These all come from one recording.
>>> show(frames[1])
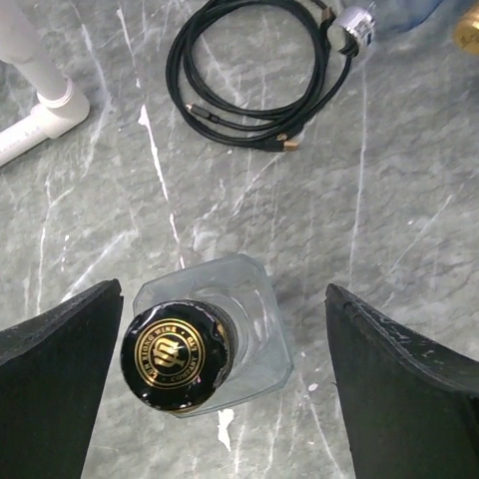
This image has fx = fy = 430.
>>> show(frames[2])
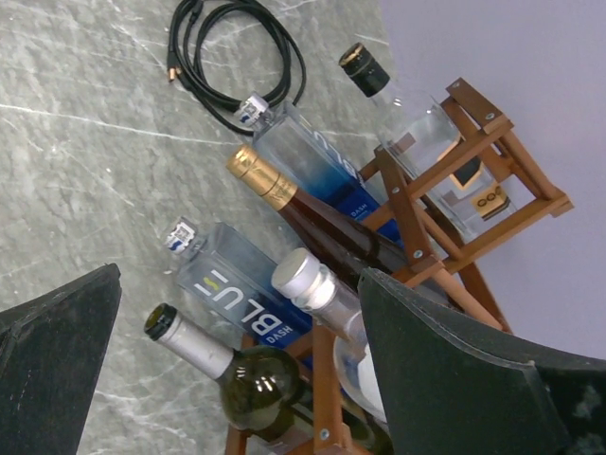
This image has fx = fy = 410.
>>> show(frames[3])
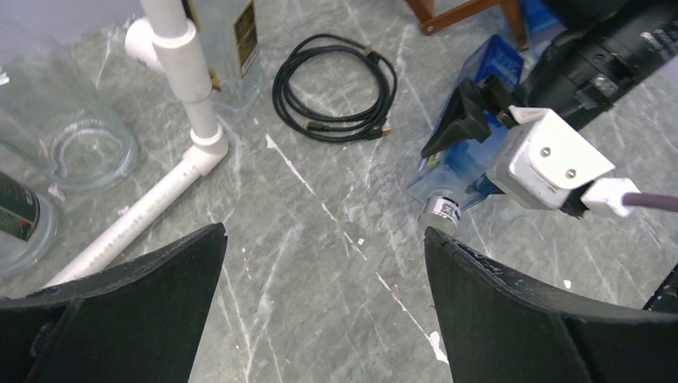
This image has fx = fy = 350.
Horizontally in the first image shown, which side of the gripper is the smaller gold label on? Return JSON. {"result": "left"}
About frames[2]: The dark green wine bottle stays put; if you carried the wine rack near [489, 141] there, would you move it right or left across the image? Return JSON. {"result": "left"}
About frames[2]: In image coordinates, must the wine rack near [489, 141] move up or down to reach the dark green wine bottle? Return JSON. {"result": "down"}
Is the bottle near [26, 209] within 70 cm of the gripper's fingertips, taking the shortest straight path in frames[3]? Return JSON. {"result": true}
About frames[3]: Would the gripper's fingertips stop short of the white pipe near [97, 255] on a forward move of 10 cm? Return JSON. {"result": false}
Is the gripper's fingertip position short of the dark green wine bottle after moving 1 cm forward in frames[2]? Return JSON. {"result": true}
